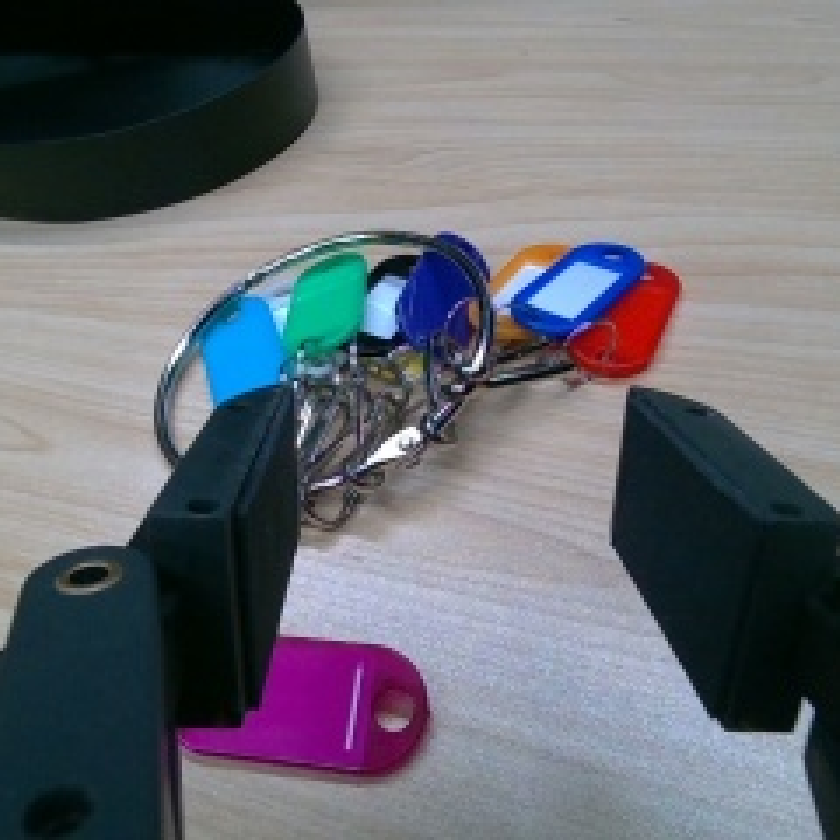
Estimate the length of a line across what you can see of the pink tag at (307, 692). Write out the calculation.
Physical size: about 2.1 cm
Opposite edges: (299, 766), (314, 637)
Size in the image = sqrt((314 - 299)^2 + (766 - 637)^2) = 130 px
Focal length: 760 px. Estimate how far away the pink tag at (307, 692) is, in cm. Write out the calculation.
Depth = focal length * physical size / size in the image = 760 * 2.1 / 130 = 12.3 cm
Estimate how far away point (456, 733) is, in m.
0.131
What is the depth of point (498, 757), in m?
0.127
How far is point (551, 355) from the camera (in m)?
0.184
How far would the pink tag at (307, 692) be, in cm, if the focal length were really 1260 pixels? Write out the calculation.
Depth = focal length * physical size / size in the image = 1260 * 2.1 / 130 = 20.4 cm
